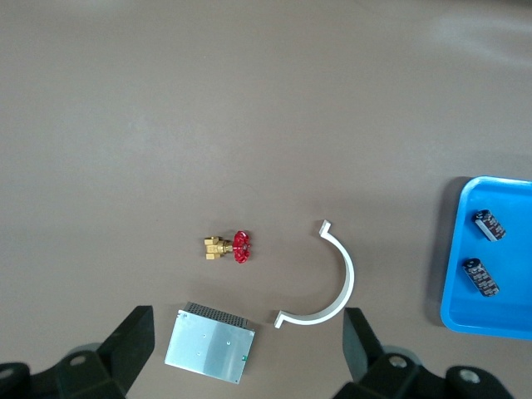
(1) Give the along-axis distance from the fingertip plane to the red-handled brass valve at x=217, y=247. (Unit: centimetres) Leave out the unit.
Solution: 35.9
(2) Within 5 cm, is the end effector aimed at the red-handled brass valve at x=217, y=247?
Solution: no
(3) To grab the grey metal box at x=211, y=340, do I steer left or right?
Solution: left
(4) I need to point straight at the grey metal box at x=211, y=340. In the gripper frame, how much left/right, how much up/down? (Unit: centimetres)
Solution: 8.4 to the left, 19.4 down
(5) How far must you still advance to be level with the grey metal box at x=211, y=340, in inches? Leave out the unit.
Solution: 13.6
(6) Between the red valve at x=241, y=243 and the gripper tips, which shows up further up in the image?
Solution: the red valve at x=241, y=243
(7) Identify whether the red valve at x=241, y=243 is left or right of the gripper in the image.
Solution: left
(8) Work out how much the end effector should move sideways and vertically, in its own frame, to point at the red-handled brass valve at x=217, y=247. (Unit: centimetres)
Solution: 7.4 to the left, 4.1 down
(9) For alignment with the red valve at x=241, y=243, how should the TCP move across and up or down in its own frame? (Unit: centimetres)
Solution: 3.3 to the left, 3.1 down
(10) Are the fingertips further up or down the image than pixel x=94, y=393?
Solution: up
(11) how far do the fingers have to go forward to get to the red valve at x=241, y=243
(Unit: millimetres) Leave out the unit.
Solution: 344
